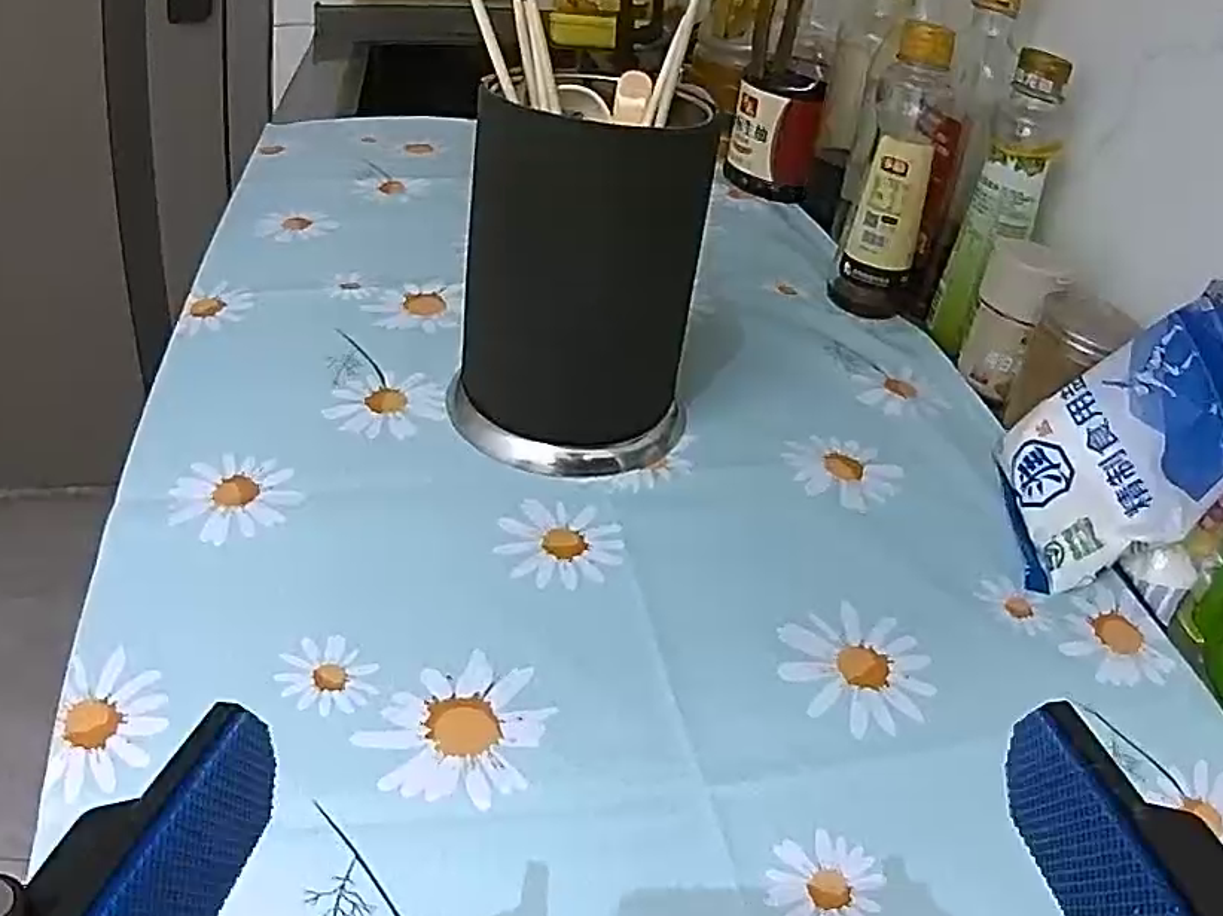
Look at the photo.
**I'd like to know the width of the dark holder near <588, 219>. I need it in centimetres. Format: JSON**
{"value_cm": 10.1}

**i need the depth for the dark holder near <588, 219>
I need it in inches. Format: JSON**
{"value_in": 14.2}

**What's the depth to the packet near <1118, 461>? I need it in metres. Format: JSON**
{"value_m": 0.413}

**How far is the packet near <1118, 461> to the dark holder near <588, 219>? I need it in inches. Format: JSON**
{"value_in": 11.0}

